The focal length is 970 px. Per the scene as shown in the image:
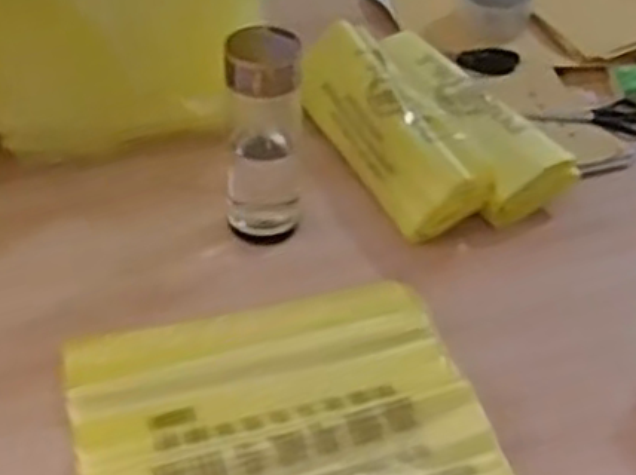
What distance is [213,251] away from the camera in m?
0.894

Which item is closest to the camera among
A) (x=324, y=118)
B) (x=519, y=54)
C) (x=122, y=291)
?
(x=122, y=291)

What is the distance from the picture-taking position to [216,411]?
728 mm

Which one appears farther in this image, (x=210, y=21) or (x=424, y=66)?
(x=424, y=66)

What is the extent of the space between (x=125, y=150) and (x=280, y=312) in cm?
27.8

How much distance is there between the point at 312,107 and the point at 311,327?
310mm

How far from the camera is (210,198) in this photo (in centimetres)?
93.3

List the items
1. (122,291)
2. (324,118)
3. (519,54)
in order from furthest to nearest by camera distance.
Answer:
1. (519,54)
2. (324,118)
3. (122,291)

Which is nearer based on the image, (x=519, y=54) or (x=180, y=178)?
(x=180, y=178)

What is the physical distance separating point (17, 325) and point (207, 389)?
213 millimetres

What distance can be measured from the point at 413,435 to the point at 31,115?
48.3 centimetres

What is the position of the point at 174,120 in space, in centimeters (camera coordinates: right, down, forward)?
(-14.2, -11.5, 96.3)

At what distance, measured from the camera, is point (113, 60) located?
36.38 inches

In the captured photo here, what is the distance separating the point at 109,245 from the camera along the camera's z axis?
2.986ft

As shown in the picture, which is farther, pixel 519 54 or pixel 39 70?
pixel 519 54

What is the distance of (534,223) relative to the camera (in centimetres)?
90.6

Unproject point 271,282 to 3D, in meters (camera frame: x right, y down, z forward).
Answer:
(-0.042, 0.041, 0.871)

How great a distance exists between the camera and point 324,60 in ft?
3.429

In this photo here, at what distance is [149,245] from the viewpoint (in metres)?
0.906

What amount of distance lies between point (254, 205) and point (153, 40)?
18.8 centimetres

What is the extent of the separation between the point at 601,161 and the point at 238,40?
0.409 metres

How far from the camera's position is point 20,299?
87.1 centimetres

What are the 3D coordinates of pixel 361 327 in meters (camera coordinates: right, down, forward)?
(0.036, 0.074, 0.795)
